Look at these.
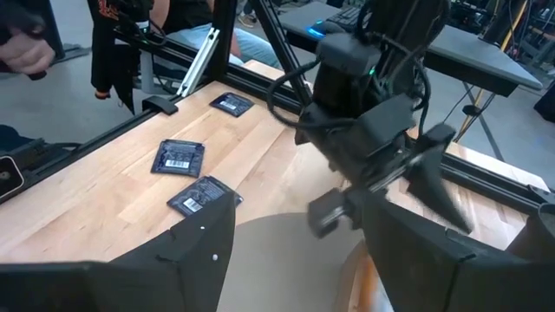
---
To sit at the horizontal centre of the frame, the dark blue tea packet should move right.
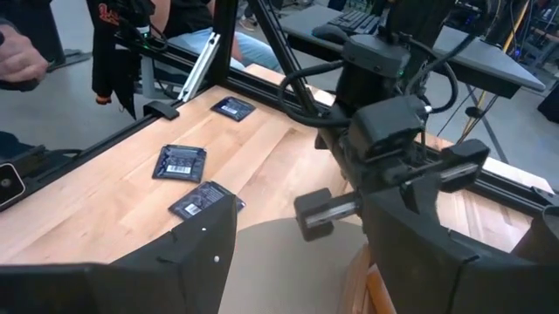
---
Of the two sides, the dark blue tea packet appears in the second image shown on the left.
